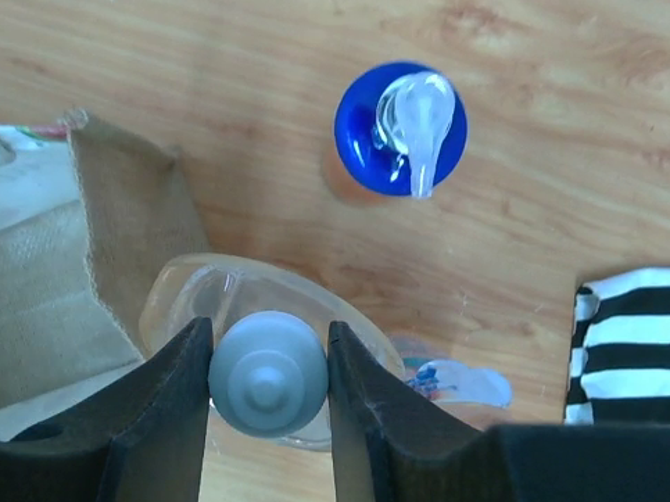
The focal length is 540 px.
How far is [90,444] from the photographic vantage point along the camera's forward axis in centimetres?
6.4

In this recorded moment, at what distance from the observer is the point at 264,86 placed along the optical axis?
354 millimetres

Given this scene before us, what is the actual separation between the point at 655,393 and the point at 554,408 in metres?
0.07

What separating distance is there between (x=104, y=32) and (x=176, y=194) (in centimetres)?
12.1

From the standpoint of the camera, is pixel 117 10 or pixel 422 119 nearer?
pixel 422 119

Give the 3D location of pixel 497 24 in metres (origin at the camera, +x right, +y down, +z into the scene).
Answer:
(0.105, -0.148, 0.363)

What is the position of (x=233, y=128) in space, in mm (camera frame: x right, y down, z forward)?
(-67, -81, 353)

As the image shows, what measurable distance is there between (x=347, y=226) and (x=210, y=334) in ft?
0.76

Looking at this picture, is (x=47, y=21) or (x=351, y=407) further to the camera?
(x=47, y=21)

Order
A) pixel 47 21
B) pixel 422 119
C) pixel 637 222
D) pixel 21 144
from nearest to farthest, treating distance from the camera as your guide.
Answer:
pixel 422 119, pixel 21 144, pixel 47 21, pixel 637 222

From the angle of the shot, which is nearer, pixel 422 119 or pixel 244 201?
pixel 422 119

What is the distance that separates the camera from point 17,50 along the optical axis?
341mm

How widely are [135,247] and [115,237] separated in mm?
17

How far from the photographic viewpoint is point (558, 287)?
37.2 centimetres

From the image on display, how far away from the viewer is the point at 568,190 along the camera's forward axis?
0.37m

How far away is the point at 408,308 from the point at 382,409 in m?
0.28

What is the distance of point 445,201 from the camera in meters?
0.36

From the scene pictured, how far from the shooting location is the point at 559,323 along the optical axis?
1.225 feet

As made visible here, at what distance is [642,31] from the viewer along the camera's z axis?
37.0cm

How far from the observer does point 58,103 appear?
1.131 feet

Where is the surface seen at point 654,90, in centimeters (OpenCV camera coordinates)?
(21.0, -10.5, 37.2)

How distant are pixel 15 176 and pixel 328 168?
0.608 feet

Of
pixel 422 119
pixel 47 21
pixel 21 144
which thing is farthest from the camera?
pixel 47 21
